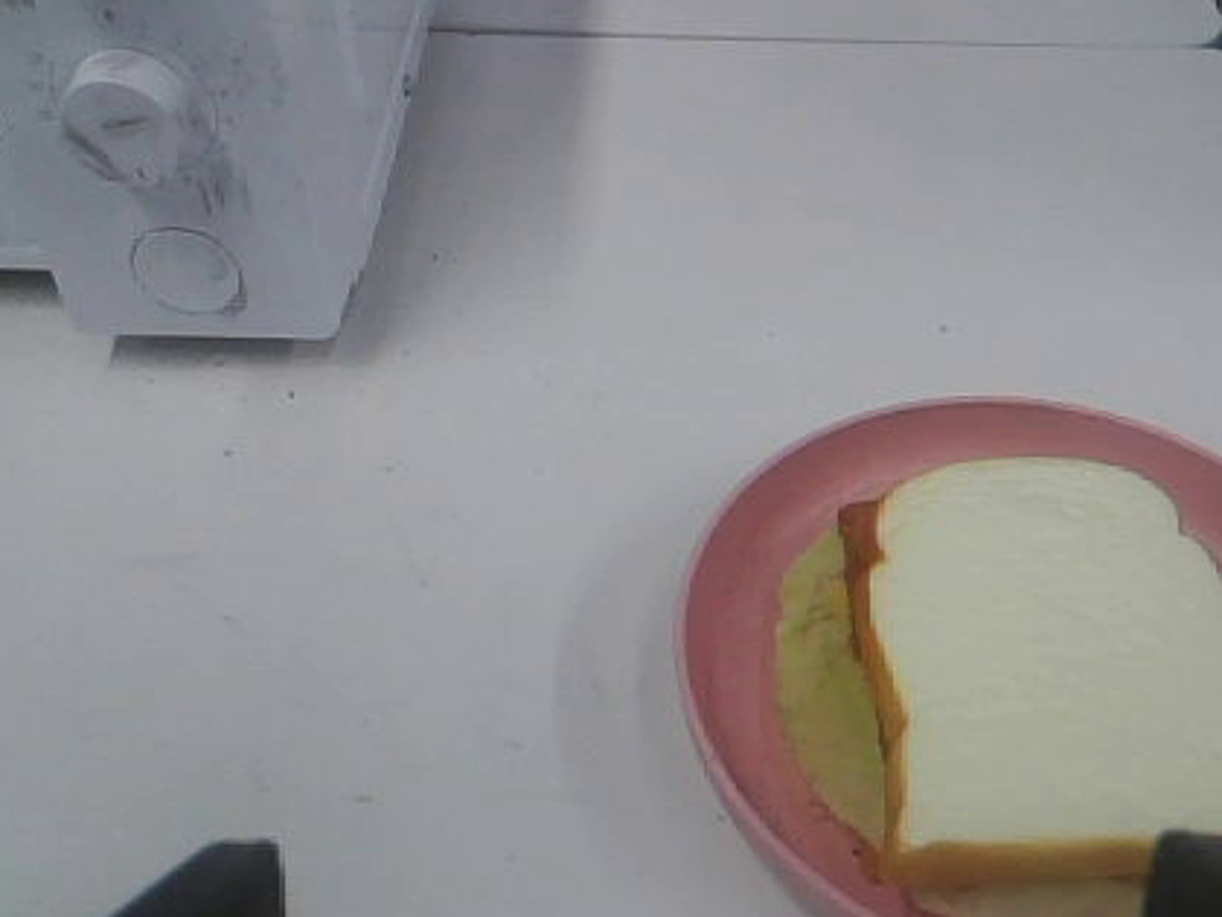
- After spinning the image a full circle, would the round button at (184, 269) lie left or right of centre?
- Left.
- To shove the round button at (184, 269) toward the middle of the image, which side of it do you press on, left or right?
- Left.
